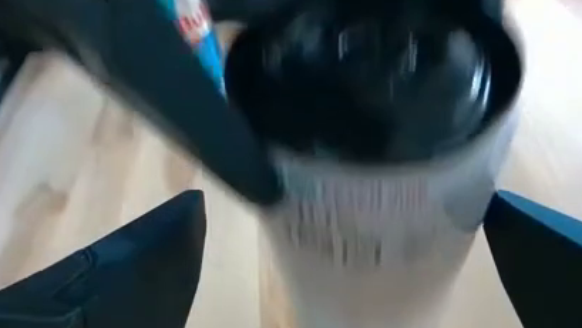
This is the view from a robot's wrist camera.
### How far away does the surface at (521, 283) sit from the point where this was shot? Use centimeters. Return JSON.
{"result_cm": 9.2}

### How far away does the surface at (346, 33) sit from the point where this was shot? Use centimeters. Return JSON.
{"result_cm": 9.3}

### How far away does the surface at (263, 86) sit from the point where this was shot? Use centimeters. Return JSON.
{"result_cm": 8.9}

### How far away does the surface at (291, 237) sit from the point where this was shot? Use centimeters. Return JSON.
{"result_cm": 9.2}

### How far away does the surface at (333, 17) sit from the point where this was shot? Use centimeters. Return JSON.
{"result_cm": 9.6}

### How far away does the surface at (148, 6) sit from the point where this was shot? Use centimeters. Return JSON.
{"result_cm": 6.1}

